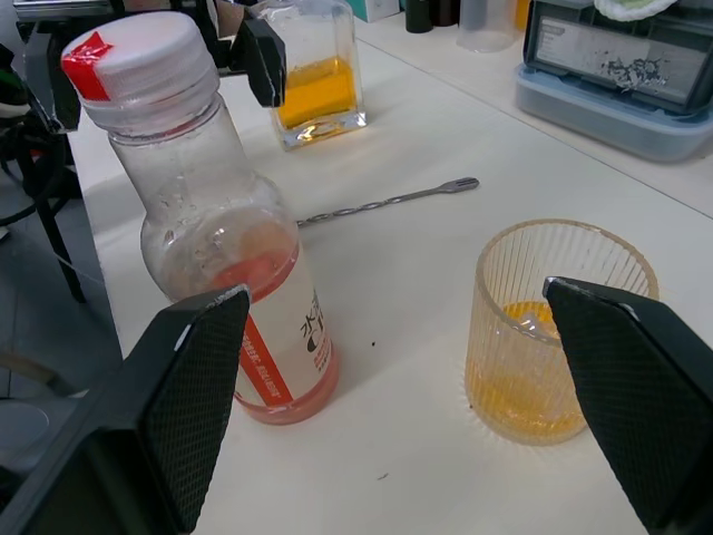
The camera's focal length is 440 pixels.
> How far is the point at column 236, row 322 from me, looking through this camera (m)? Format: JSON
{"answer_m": 0.094}
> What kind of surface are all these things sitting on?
A white tabletop.
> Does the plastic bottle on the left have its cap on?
Yes, a white cap.
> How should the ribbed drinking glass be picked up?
Gently and upright, so it doesn't spill or break.
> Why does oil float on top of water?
It is less dense than water.
